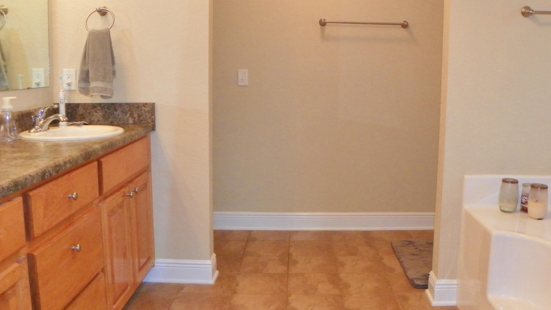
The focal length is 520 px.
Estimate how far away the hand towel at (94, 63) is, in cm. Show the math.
Edge pixels: (101, 29), (94, 96)
Real size ≈ 35.1 cm
Size in pixels = √((101 - 94)² + (96 - 29)²) = 67 px
Distance = focal length × real size / size in pixels = 520 × 35.1 / 67 = 272.4 cm
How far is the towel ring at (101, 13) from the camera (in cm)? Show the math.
Edge pixels: (85, 20), (114, 20)
Real size ≈ 15.4 cm
Size in pixels = 114 - 85 = 29 px
Distance = focal length × real size / size in pixels = 520 × 15.4 / 29 = 276.1 cm
